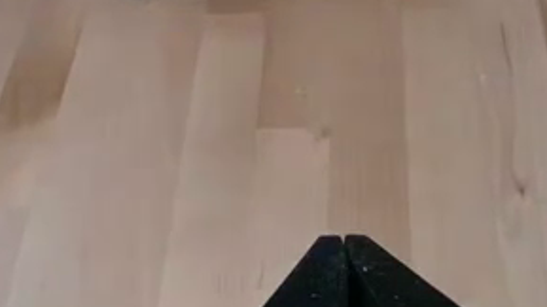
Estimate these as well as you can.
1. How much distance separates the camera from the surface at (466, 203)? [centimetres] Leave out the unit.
35.4
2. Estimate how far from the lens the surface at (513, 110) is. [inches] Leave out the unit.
15.0
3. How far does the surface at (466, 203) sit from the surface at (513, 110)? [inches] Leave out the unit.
2.9
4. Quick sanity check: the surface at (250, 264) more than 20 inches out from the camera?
No.
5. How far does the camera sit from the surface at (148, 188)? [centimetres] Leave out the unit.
38.7
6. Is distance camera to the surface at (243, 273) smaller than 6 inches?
No.
